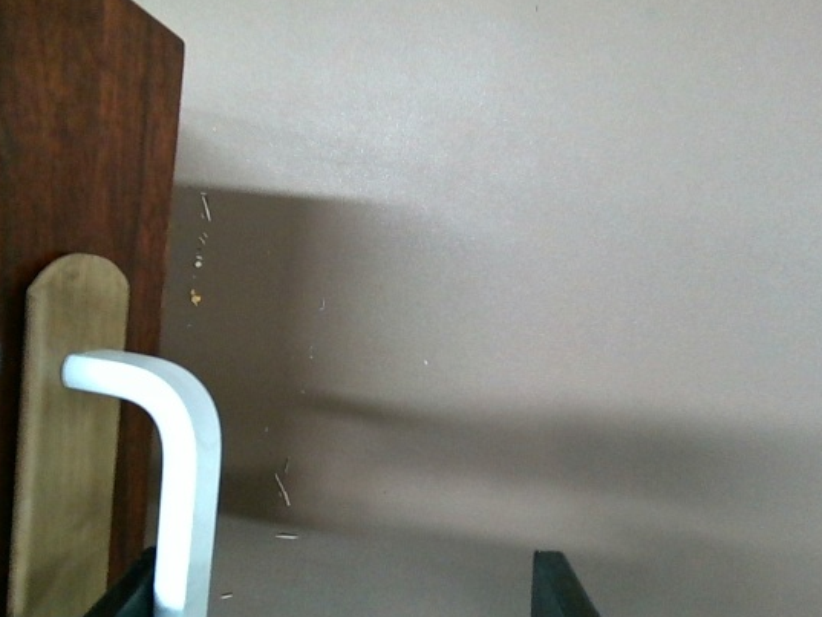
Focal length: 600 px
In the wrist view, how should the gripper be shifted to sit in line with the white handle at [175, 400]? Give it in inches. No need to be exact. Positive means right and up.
(-1, +2)
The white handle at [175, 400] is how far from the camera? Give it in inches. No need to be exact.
5
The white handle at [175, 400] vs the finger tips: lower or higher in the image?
higher
